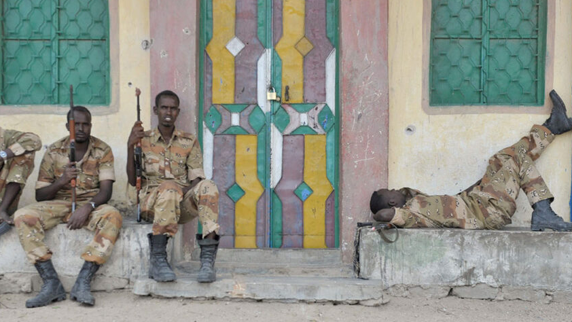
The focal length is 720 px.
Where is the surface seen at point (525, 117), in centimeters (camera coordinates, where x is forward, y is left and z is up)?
(622, -204, 37)

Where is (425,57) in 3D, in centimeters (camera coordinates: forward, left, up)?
(621, -119, 88)

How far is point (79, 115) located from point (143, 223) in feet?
3.27

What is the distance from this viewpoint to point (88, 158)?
5.67 meters

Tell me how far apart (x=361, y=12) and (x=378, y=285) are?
227 centimetres

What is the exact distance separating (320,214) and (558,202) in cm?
203

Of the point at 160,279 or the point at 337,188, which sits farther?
the point at 337,188

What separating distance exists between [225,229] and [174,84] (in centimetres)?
134

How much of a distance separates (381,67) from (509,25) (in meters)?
1.25

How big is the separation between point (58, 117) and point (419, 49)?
3133 millimetres

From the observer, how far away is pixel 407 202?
5.78 metres

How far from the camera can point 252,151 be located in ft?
20.6

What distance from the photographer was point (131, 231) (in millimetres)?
5430

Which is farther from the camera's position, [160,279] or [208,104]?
[208,104]

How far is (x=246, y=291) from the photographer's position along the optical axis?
5268 millimetres

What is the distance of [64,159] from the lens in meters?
5.70

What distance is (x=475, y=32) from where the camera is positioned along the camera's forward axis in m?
6.32

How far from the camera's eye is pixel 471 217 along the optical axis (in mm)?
5749

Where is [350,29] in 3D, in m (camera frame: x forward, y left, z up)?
(6.03, -0.54, 1.09)

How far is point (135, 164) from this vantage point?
5.61 meters
